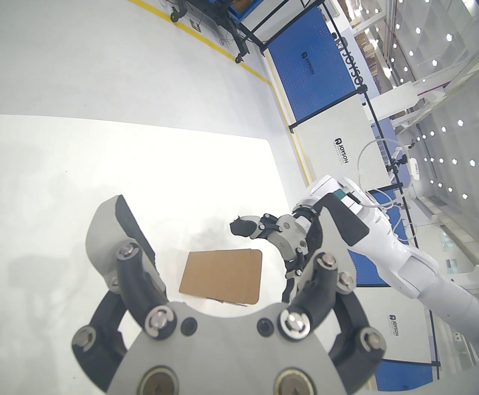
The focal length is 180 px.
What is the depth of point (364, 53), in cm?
328.9
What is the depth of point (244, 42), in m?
2.20
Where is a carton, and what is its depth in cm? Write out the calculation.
Location: (223, 275)
Edge pixels: (218, 301), (223, 250)
Size in the image = sqrt((223 - 218)**2 + (301 - 250)**2) = 51 px
Actual size ~ 7.6 cm
Distance from the camera = focal length * actual size / size in the image = 180 * 7.6 / 51 = 26.8 cm
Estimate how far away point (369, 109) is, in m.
2.46
